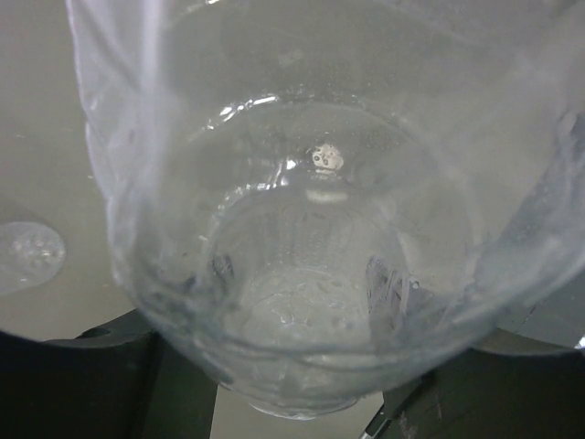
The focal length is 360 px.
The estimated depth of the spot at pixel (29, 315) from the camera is 0.375 m.
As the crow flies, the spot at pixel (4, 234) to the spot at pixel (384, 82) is 0.420 m.
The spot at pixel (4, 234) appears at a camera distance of 0.371 m.
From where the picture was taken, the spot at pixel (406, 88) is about 0.342 m away.
